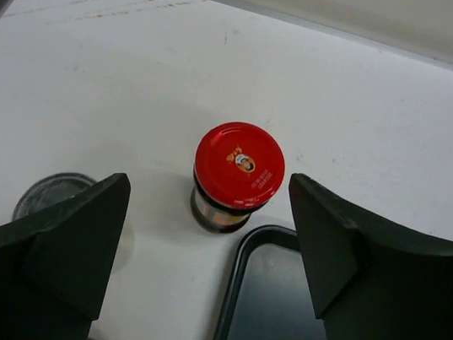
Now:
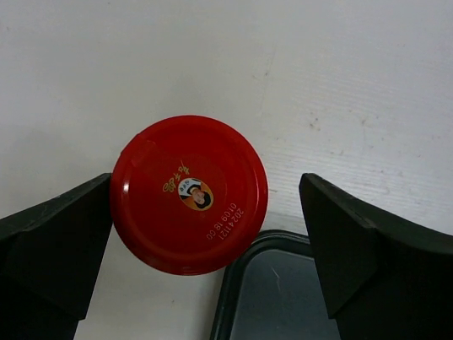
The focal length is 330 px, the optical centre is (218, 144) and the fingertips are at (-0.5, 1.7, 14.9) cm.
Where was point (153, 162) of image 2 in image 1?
[219, 143]
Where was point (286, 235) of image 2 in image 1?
[279, 229]
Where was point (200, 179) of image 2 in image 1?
[248, 155]
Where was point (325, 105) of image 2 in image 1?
[307, 146]
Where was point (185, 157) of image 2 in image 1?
[240, 143]
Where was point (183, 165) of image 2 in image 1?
[238, 147]
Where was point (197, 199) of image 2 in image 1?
[246, 166]
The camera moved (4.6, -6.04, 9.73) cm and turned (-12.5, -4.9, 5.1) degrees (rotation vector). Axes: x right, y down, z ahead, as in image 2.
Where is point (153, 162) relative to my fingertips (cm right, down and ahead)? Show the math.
Same point in image 1: (219, 143)
Lens distortion: small
With the camera's turn undone = (219, 143) rotated by (12.5, 4.9, -5.1) degrees = (244, 68)
Shift in y = 68 - 162 = -94 px
Pixels from centre = 68 - 144 = -76 px
Depth = (focal length * move down - pixels from centre * move ahead) / shift = (330 * (-6.04) - (-76) * 9.73) / (-94) = (-1993.2 - (-739.48)) / (-94) = -1253.72 / (-94) = 13.3 cm
Right of the camera = (x - centre x) * depth / focal length = (153 - 218) * 13.3 / 330 = -2.6 cm
Down from the camera = (y - centre y) * depth / focal length = (162 - 144) * 13.3 / 330 = 0.7 cm
From the fingertips = (right, down, depth) - fingertips = (-2.6, 0.7, 13.3) - (-0.5, 1.7, 14.9) = (-2.1, -1.0, -1.6) cm
Would closing now pinch that exact spot? no
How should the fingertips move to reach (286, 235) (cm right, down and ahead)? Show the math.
Same point in image 1: (279, 229)
Lens distortion: small
With the camera's turn undone = (279, 229) rotated by (12.5, 4.9, -5.1) degrees = (311, 149)
Shift in y = 149 - 235 = -86 px
Pixels from centre = 149 - 144 = 5 px
Depth = (focal length * move down - pixels from centre * move ahead) / shift = (330 * (-6.04) - 5 * 9.73) / (-86) = (-1993.2 - 48.65) / (-86) = -2041.85 / (-86) = 23.7 cm
Right of the camera = (x - centre x) * depth / focal length = (286 - 218) * 23.7 / 330 = 4.9 cm
Down from the camera = (y - centre y) * depth / focal length = (235 - 144) * 23.7 / 330 = 6.5 cm
From the fingertips = (right, down, depth) - fingertips = (4.9, 6.5, 23.7) - (-0.5, 1.7, 14.9) = (5.4, 4.8, 8.8) cm
Would closing now pinch that exact spot? no
